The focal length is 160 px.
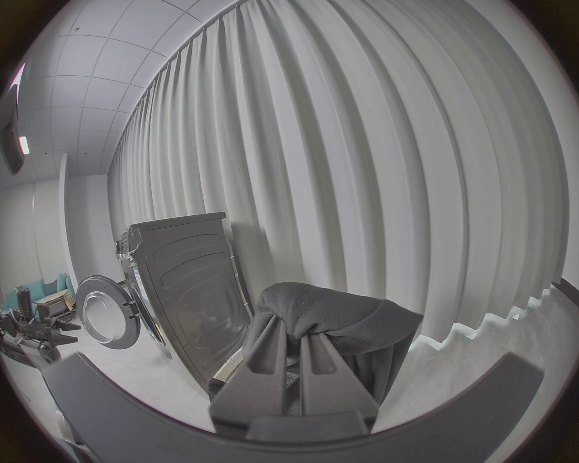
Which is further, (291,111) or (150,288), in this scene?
(291,111)

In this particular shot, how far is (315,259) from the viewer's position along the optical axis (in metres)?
0.724

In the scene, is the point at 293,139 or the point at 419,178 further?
the point at 293,139

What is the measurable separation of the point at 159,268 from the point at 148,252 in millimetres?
63

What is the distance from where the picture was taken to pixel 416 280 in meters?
0.536

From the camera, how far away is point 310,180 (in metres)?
0.630

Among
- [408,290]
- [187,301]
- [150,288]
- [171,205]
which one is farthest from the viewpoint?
[171,205]

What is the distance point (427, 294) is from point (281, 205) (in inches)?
31.47

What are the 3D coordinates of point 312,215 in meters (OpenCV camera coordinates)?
(0.095, -0.064, 0.673)

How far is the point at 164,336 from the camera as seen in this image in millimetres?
378

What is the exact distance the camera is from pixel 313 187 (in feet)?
2.072

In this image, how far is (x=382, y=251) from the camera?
596 millimetres

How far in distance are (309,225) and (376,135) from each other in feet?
1.548

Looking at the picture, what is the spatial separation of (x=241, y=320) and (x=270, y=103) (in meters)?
1.135

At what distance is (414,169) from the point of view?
1.574ft

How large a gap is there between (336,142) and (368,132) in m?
0.138

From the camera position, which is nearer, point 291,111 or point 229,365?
point 229,365

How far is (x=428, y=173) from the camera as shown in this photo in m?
0.463

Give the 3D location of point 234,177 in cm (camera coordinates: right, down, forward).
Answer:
(-30.4, -29.0, 80.6)

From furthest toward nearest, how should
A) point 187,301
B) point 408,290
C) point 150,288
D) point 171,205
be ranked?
point 171,205, point 408,290, point 187,301, point 150,288

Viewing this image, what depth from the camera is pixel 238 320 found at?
672 mm

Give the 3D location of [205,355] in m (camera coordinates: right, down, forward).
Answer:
(-0.334, 0.493, 0.471)

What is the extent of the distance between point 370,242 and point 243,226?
2.066ft
